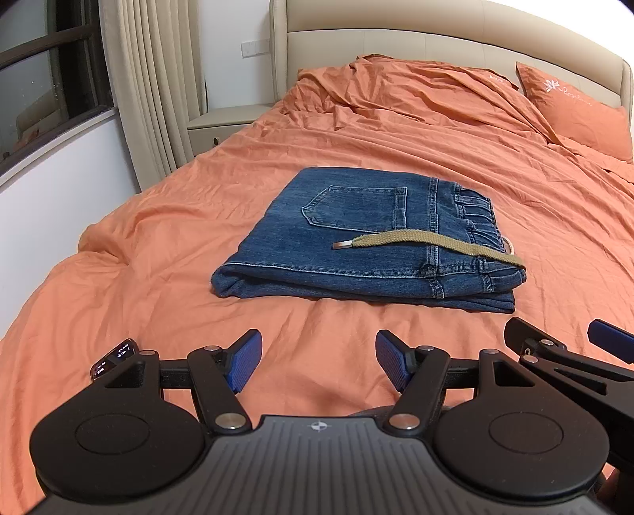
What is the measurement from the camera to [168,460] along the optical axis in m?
0.044

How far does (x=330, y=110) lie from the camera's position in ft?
2.962

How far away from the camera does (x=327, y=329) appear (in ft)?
0.894

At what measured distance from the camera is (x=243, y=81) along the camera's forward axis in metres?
1.421

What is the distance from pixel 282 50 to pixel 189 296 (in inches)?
54.03

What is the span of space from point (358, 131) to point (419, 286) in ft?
1.811

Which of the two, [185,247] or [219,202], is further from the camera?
[219,202]

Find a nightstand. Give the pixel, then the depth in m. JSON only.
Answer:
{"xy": [226, 123], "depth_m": 1.250}

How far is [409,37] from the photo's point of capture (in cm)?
98.9

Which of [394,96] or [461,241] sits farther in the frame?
[394,96]

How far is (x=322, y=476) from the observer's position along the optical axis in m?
0.045

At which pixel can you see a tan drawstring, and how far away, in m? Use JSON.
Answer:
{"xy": [428, 242], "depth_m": 0.309}

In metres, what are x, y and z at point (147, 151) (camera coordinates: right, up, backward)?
(-0.741, 0.490, -1.070)

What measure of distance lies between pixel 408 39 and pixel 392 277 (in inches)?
50.10

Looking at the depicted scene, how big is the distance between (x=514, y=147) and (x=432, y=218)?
617 mm

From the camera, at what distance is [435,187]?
0.411 metres

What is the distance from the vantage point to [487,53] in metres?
0.919

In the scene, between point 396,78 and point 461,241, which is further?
point 396,78

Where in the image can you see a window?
(40, 71)

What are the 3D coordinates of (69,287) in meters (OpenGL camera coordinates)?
(-0.362, -0.034, -0.319)
